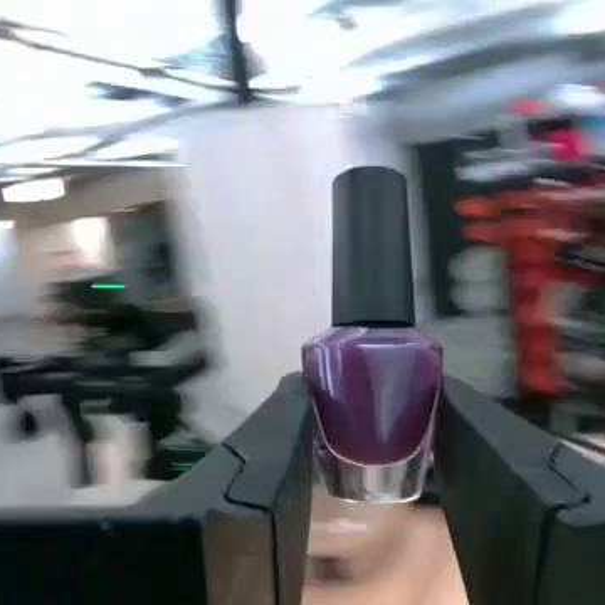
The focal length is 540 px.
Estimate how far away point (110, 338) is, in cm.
67.2
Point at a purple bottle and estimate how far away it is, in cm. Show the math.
Position in the image: (370, 362)
Edges: (372, 167), (372, 501)
Apparent size = 501 − 167 = 334 px
True size ≈ 6.1 cm
Depth = focal length × true size / apparent size = 540 × 6.1 / 334 = 9.9 cm
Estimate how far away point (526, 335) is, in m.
2.460
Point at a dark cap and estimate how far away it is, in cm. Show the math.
Position in the image: (370, 212)
Edges: (373, 167), (373, 325)
Apparent size = 325 − 167 = 158 px
True size ≈ 2.9 cm
Depth = focal length × true size / apparent size = 540 × 2.9 / 158 = 9.9 cm
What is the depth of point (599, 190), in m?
2.086
